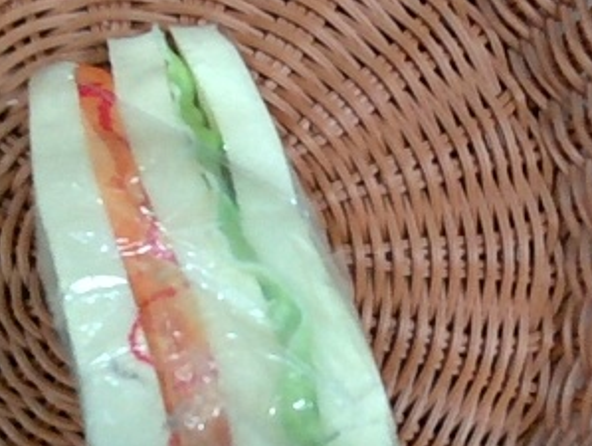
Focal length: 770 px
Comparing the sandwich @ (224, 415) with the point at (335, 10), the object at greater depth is the point at (335, 10).
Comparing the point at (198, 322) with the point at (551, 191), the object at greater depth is the point at (551, 191).
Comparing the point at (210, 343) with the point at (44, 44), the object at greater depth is the point at (44, 44).
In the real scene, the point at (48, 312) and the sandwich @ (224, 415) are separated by 95 mm, point to point.
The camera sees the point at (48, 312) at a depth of 207 mm.
